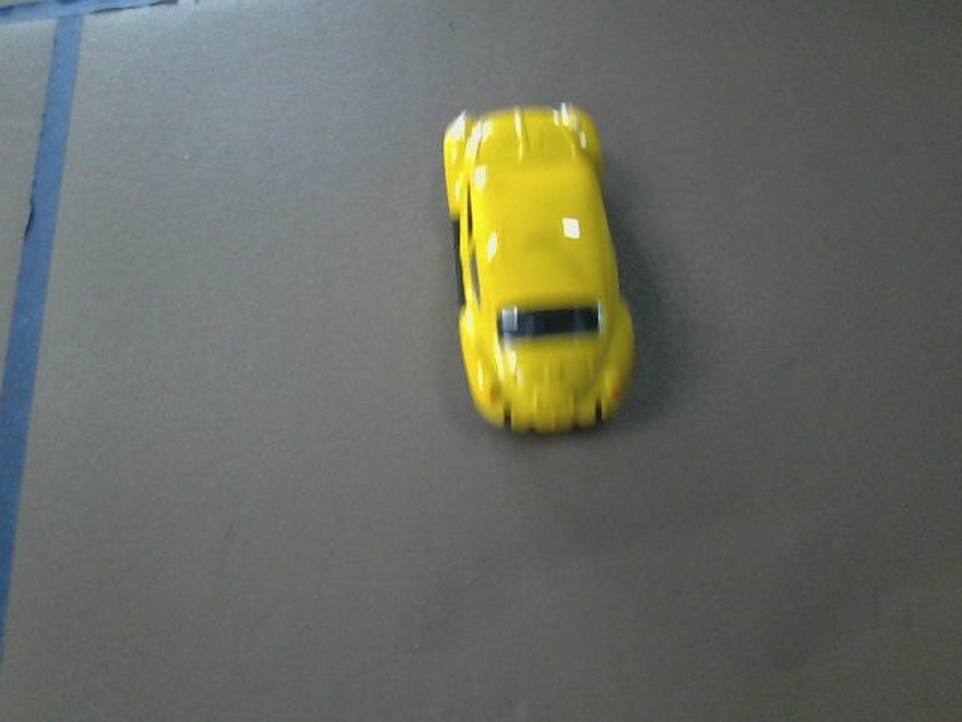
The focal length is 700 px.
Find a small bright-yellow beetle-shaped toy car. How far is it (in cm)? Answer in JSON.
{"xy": [546, 319], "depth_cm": 18.4}
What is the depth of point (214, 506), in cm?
19.2
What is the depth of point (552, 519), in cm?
18.7
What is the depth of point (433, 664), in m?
0.175
